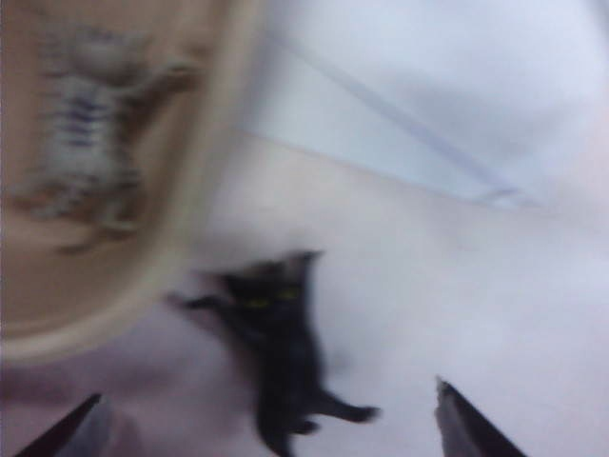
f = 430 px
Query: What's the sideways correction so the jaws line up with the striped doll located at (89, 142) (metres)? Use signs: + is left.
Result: 0.050
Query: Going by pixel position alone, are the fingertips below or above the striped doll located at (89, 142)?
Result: below
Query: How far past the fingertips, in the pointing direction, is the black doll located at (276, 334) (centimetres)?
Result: 3.2
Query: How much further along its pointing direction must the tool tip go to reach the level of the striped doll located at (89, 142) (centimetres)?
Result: 4.7
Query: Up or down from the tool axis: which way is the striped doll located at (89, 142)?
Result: up
